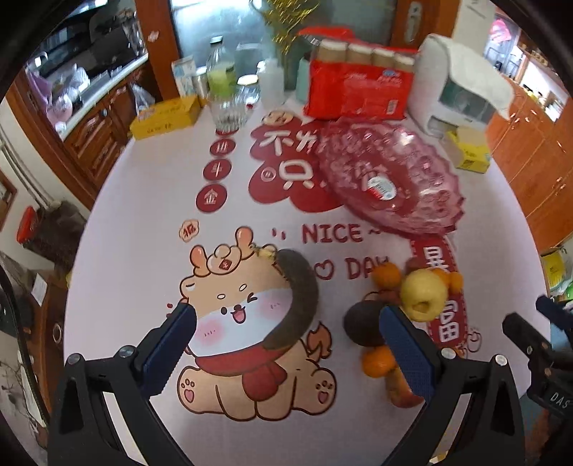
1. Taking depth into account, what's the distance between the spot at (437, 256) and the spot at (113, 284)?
21.0 inches
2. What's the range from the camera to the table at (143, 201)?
13.7 inches
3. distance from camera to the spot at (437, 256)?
11.8 inches
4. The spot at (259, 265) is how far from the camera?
11.5 inches
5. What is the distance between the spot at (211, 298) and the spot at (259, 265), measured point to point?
3.0 inches
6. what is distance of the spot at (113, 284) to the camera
10.8 inches
